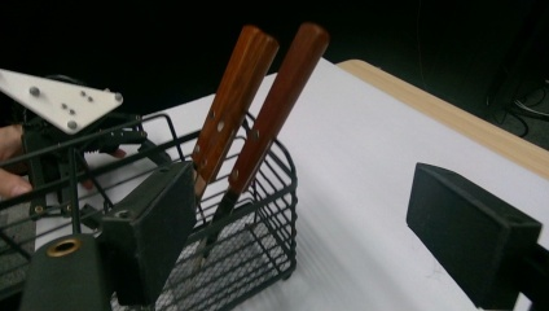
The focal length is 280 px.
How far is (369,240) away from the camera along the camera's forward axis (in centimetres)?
27.2

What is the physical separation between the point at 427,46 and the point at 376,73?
105.3cm

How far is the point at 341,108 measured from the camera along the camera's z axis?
1.422 ft

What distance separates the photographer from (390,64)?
1435 mm

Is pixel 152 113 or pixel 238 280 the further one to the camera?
pixel 152 113

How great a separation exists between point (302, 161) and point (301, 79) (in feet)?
0.743

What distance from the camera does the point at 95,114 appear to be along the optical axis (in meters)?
0.244

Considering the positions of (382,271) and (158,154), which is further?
(158,154)

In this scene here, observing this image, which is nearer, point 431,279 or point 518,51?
point 431,279

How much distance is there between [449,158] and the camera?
34.5 cm

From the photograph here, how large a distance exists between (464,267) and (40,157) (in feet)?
1.074

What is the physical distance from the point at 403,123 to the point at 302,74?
319 mm

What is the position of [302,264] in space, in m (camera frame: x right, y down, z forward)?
(0.026, 0.101, 0.258)

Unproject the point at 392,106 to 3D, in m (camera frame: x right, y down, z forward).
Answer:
(0.183, -0.074, 0.431)

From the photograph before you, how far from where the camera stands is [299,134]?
0.394 m

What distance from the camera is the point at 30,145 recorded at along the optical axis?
25.0 centimetres

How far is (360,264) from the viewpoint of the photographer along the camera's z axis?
0.836ft

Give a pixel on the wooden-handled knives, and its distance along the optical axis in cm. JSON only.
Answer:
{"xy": [259, 123], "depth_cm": 14.8}
